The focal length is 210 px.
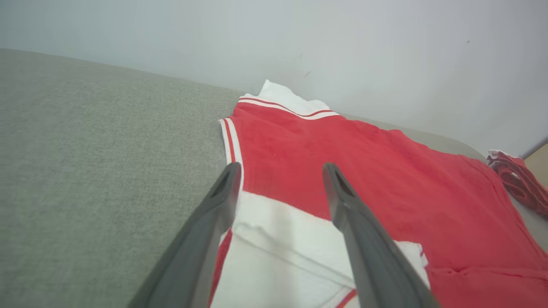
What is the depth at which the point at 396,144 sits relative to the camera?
0.308 metres

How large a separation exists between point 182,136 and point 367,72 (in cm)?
49.6

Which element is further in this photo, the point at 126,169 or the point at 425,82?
the point at 425,82

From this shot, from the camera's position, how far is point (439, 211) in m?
0.226

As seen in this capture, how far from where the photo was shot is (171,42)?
1.341 ft

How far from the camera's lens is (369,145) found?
286mm

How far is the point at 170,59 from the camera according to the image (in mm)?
428

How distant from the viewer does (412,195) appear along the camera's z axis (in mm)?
233

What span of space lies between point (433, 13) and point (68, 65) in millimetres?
682

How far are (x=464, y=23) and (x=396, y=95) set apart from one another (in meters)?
0.219

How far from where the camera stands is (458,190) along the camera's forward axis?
0.268 meters

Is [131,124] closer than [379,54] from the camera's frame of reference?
Yes

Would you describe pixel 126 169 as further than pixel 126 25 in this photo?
No

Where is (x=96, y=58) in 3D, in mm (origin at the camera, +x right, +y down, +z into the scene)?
(-353, -177, 402)

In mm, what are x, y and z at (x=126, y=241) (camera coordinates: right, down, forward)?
(-87, 56, 120)

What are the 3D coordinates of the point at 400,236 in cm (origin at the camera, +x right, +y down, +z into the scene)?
(11.5, 8.2, 18.5)

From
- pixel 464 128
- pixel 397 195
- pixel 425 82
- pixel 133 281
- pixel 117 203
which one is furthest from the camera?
pixel 464 128

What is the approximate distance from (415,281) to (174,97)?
0.270 meters

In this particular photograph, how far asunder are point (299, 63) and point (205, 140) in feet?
1.180

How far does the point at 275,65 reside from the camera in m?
0.476

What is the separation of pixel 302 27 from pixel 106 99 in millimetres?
378

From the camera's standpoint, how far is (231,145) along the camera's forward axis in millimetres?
201

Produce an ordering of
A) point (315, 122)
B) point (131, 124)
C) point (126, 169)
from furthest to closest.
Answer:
point (315, 122) → point (131, 124) → point (126, 169)
